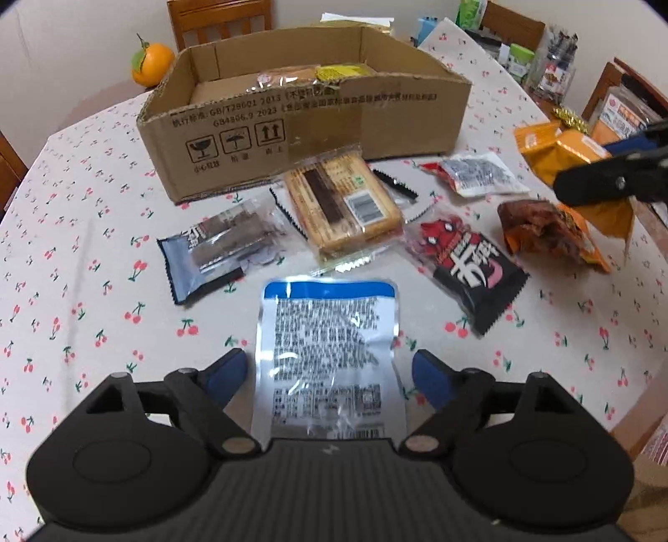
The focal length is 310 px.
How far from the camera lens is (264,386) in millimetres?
149

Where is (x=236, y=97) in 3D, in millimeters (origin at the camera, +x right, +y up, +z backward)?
(-58, 113, -163)

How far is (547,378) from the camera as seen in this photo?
0.254 ft

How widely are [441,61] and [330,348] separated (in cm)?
53.5

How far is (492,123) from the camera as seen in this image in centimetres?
30.5

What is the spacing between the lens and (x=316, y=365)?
0.15 metres

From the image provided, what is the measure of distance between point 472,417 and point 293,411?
0.316 ft

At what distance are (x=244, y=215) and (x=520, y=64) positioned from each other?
569 millimetres

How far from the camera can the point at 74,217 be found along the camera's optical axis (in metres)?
0.22

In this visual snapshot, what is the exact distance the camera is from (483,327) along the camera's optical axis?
0.16 metres

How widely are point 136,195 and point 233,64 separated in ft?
0.78

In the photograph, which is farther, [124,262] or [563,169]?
[124,262]

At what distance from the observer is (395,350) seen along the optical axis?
16.1cm

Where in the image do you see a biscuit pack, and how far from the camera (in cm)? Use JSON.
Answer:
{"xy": [342, 204], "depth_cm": 18.4}

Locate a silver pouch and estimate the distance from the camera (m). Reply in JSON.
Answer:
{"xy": [330, 346], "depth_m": 0.156}

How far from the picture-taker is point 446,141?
0.24 m

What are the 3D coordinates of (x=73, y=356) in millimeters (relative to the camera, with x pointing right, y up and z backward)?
(-172, -51, -151)

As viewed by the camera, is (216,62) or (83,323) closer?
(83,323)

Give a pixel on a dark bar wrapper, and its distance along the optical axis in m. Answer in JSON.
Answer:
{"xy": [217, 246], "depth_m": 0.181}

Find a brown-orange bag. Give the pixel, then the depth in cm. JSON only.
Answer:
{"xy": [547, 234], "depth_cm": 18.2}

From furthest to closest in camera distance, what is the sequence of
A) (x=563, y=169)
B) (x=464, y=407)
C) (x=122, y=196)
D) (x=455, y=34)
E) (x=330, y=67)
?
(x=455, y=34)
(x=330, y=67)
(x=122, y=196)
(x=563, y=169)
(x=464, y=407)
